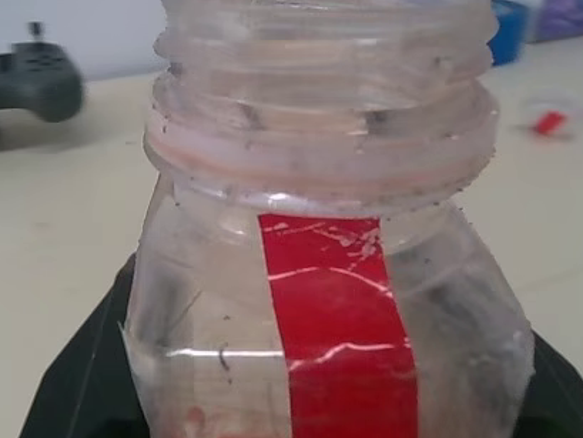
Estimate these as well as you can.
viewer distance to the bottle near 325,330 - 2.3 inches.
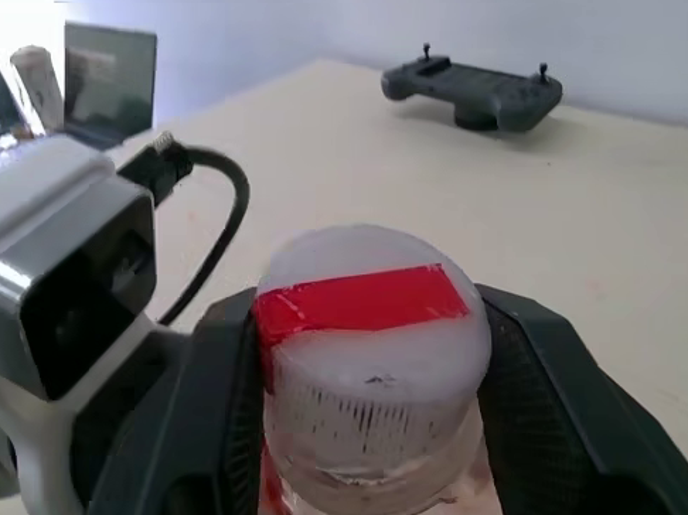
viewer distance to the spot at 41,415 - 5.4 inches.
